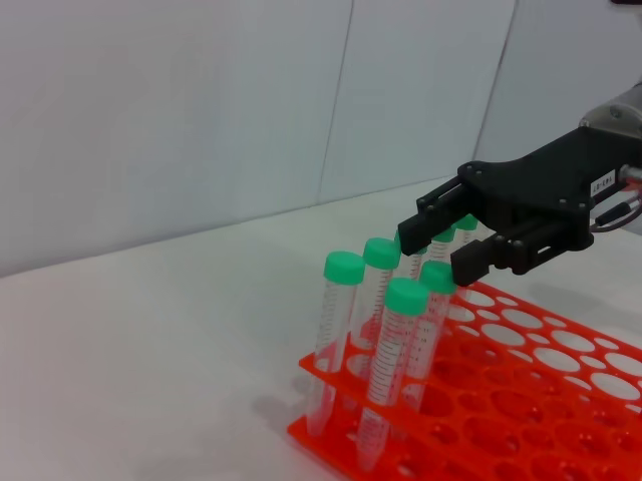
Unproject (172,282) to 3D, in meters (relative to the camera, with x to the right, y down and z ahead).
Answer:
(-0.119, 0.033, 0.512)

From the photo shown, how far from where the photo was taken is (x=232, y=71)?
22.27 inches

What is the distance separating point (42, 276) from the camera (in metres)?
0.48

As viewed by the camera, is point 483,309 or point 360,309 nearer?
point 360,309

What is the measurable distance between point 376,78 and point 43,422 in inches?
21.23

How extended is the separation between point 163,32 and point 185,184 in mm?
141

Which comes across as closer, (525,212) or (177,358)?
(525,212)

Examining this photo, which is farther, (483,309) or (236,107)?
(236,107)

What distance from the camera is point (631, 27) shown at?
827 mm

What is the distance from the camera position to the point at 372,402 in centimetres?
32.2

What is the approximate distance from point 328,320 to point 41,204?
0.913 ft

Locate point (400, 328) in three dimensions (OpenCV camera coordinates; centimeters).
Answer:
(4.3, 4.2, 30.3)

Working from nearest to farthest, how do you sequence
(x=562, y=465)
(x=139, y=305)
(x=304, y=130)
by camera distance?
1. (x=562, y=465)
2. (x=139, y=305)
3. (x=304, y=130)

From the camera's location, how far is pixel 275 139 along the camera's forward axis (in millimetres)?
646

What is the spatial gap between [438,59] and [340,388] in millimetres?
601

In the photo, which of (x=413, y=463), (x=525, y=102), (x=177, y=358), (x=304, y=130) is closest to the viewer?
(x=413, y=463)

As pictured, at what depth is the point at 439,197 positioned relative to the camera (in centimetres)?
36.1

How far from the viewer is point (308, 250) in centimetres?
61.9

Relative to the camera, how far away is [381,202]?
80.1cm

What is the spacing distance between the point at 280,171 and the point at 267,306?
0.705 feet

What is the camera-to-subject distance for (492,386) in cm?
35.4

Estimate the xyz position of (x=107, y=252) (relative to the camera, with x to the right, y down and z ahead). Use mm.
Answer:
(-184, 8, 547)

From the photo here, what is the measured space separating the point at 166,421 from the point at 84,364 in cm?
7.5
